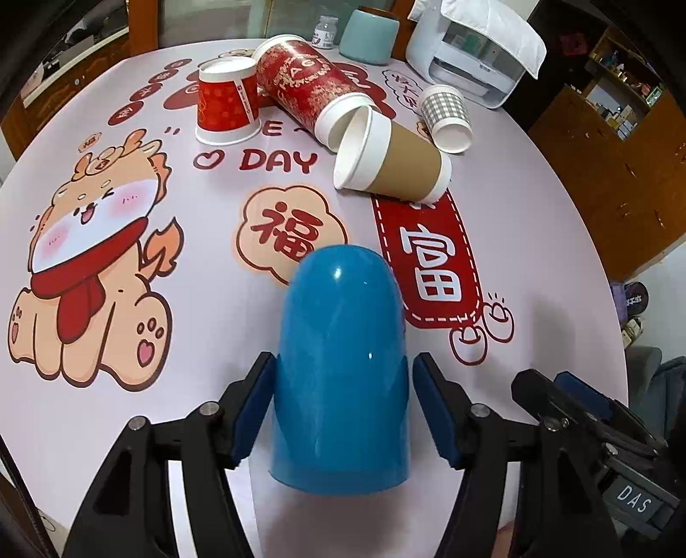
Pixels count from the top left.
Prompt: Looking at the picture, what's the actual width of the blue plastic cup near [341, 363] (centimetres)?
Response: Roughly 5.4 cm

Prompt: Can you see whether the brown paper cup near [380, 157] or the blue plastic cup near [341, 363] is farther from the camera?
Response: The brown paper cup

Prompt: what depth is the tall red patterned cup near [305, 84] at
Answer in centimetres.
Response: Roughly 18.8 cm

